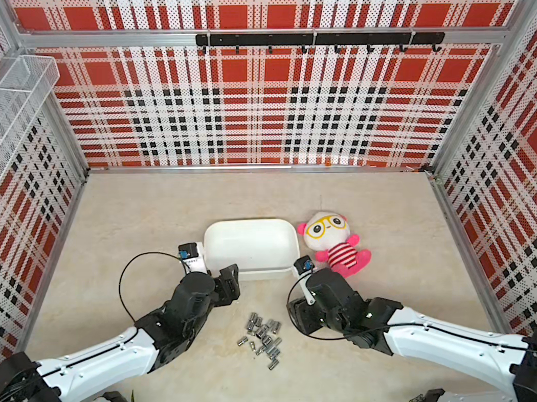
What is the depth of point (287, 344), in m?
0.873
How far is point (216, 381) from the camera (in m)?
0.828
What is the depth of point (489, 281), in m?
1.025
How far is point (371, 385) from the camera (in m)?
0.821
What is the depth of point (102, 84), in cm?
104.2
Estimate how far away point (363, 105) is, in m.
1.113
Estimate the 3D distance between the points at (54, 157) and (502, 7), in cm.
124.9
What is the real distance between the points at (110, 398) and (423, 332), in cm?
53.3
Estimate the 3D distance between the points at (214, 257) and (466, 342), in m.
0.644
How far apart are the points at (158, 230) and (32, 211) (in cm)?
33.5
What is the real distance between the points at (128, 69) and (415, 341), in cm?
91.7
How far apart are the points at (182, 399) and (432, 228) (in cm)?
81.6
